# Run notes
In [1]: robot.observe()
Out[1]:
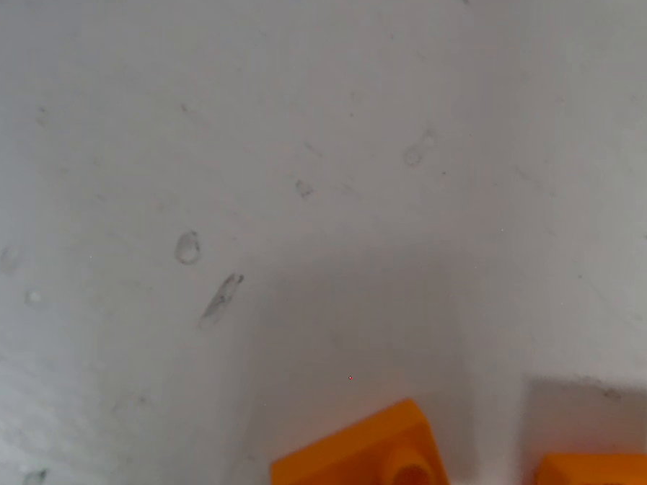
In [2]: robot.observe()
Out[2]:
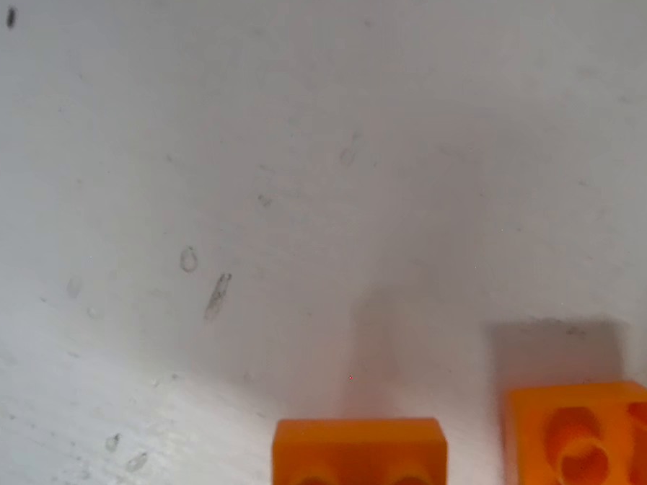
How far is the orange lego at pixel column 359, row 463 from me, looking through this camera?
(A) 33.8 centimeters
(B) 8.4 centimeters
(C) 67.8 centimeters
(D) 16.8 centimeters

B

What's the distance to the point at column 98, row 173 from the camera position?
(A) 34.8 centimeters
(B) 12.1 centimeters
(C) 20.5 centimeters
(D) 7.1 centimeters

B

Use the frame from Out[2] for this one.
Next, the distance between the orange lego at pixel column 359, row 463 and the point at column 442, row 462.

1.5 centimeters

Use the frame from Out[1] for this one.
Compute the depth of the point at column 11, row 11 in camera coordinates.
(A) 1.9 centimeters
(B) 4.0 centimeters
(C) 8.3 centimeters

C

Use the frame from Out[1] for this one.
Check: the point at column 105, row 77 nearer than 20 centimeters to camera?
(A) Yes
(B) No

A

